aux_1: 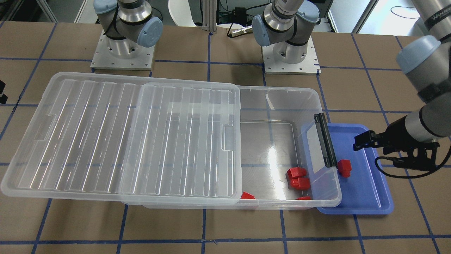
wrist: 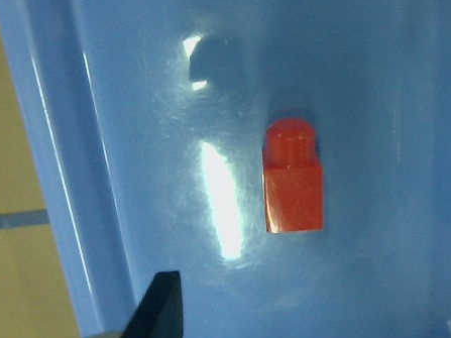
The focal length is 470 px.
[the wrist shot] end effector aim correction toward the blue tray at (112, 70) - 4.1 in to the left, 2.7 in up
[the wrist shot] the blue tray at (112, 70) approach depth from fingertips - 3.7 in
